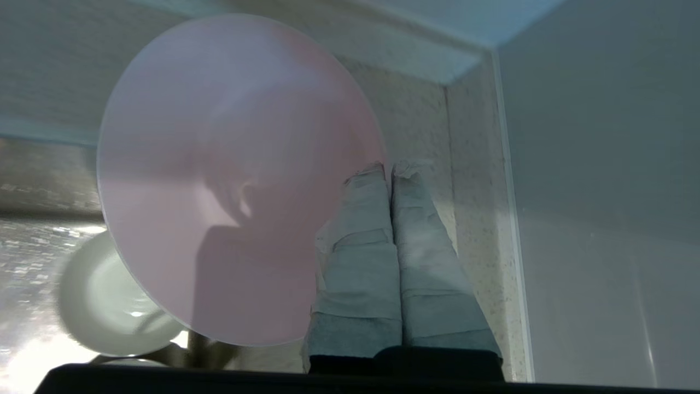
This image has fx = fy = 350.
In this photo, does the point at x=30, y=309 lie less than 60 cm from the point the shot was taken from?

Yes

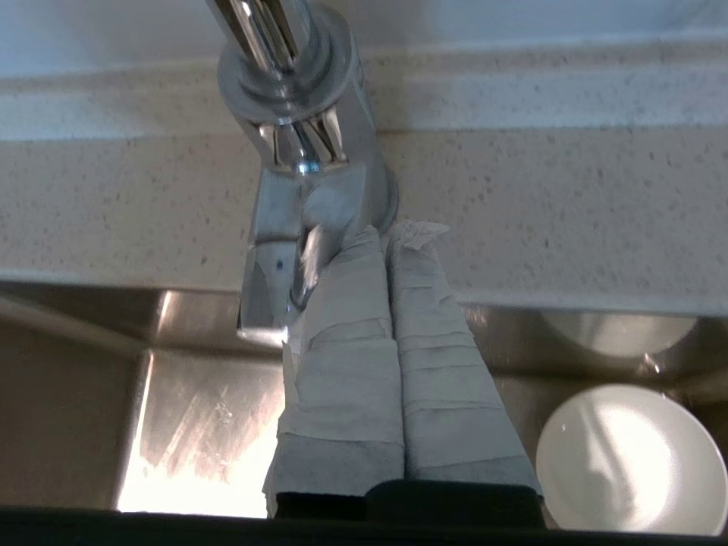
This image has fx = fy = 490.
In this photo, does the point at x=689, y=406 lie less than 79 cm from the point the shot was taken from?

Yes

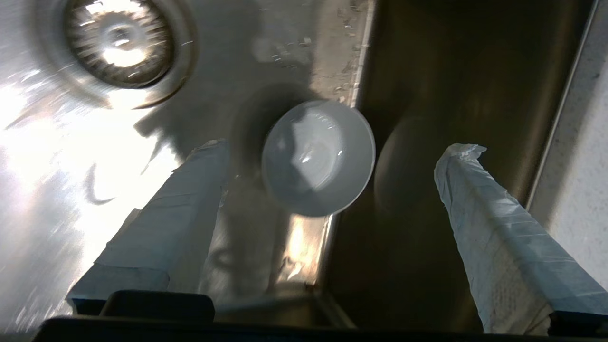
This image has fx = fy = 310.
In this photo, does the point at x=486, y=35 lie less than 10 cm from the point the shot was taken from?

No

